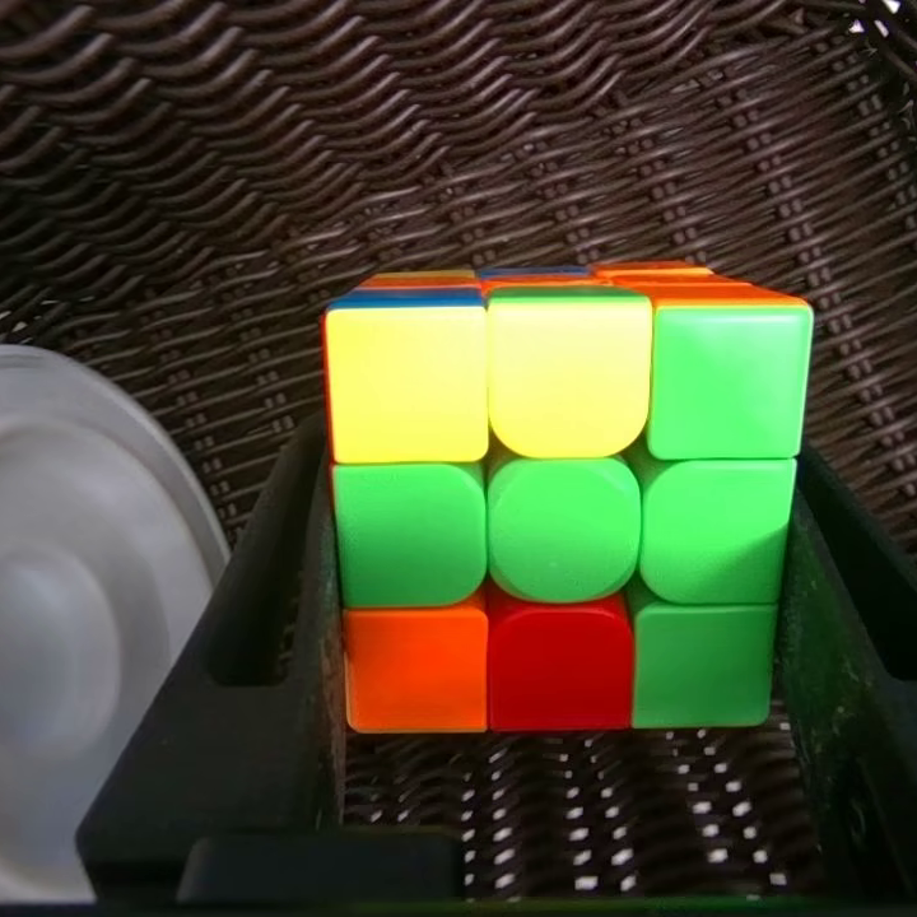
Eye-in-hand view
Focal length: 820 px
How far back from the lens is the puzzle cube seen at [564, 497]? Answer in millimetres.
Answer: ~106 mm
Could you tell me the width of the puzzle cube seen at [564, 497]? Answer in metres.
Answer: ~0.020 m
